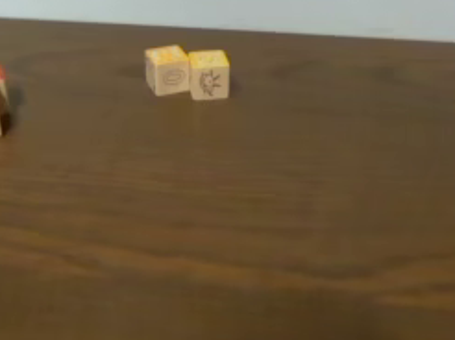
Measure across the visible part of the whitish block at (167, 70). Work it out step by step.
True size ~ 3.8 cm
Opposite edges: (163, 46), (171, 94)
Size in the image = sqrt((171 - 163)**2 + (94 - 46)**2) = 49 px
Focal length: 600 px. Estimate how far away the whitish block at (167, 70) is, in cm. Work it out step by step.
Depth = focal length * true size / size in the image = 600 * 3.8 / 49 = 46.5 cm
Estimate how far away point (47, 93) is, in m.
0.493
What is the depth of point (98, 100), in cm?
48.5
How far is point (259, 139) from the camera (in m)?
0.439
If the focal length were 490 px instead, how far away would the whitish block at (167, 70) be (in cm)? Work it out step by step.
Depth = focal length * true size / size in the image = 490 * 3.8 / 49 = 38.0 cm
